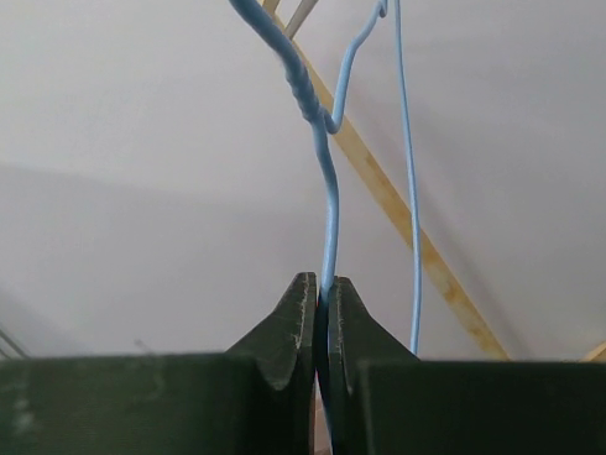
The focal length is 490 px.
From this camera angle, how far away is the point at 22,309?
0.88 m

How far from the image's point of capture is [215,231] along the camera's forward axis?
2.295 feet

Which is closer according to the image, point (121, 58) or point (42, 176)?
point (121, 58)

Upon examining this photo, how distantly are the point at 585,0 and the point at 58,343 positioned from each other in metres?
0.94

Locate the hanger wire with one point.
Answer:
[329,200]

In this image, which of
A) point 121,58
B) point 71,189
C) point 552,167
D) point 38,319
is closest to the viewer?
point 552,167

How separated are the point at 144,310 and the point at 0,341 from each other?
0.31 m

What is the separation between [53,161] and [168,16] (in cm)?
28.6

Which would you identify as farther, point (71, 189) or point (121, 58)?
point (71, 189)

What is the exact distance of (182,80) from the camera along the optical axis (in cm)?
61.5

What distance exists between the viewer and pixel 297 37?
1.812ft

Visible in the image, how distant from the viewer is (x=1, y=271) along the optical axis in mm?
848

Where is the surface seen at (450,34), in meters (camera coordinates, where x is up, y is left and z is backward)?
(0.207, -0.158, -0.509)

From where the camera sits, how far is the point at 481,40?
50.3 centimetres

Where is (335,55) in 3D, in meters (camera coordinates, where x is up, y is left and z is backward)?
(0.196, -0.038, -0.550)

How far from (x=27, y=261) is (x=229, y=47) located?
0.51 meters

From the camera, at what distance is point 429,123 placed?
554 mm

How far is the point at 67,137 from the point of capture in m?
0.69
